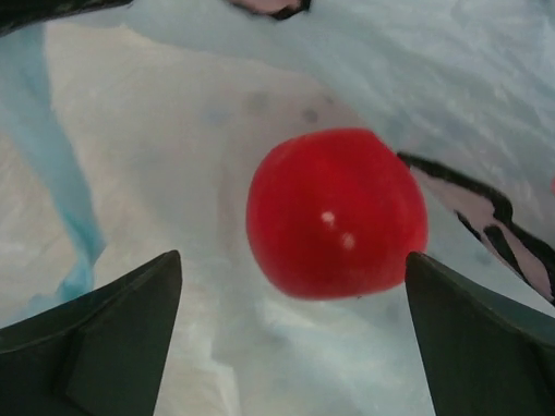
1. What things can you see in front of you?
A red round object, a crinkled plastic bag with dark printing, and two dark gripper fingers.
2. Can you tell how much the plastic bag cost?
No, I can't tell its price from the photo.
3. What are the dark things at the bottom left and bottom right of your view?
Your question points to my gripper's fingers.
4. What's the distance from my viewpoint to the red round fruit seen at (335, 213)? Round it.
16 cm
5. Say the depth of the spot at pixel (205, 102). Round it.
23 cm
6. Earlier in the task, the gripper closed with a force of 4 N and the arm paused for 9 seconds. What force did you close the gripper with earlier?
4 N
